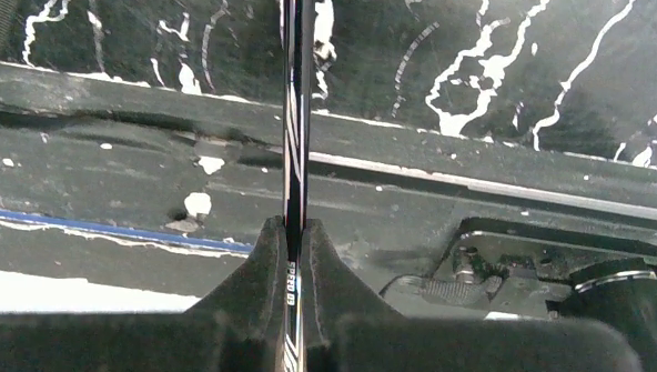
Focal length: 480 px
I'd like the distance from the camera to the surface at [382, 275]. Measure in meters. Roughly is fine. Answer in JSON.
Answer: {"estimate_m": 0.28}
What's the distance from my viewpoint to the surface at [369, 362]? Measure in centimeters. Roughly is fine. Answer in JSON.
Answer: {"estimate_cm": 3}
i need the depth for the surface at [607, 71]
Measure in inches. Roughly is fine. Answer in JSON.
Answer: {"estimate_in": 7}
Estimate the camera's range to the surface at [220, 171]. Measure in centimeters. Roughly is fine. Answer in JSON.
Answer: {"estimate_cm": 22}
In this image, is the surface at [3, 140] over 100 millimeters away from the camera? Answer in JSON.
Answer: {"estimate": true}
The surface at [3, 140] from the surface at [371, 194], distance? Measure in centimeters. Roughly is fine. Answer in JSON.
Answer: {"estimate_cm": 17}
